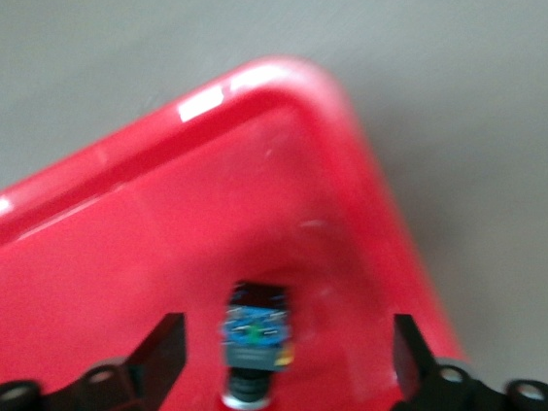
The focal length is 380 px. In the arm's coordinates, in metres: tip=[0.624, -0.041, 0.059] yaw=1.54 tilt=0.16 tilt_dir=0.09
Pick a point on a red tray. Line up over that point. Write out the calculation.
Red tray: at (249, 180)
Where the gripper would land: (294, 256)
Gap right in the picture ~ -0.026 m
Gap up in the picture ~ 0.049 m
Picture right, in the arm's axes = (cos(yaw), sin(yaw)) = (cos(1.54), sin(1.54)) = (0.031, 1.000)
Picture up, in the arm's axes = (-sin(yaw), cos(yaw)) = (-1.000, 0.031)
Move = gap right * picture right + gap up * picture up = -0.026 * (0.031, 1.000) + 0.049 * (-1.000, 0.031) = (-0.050, -0.024) m
New position = tip + move = (0.624, -0.041) + (-0.050, -0.024) = (0.574, -0.065) m
Length of the move = sqrt((-0.050)**2 + (-0.024)**2) = 0.055 m
Lined up before moving (within 0.02 m)? 0.055 >= 0.02, so no
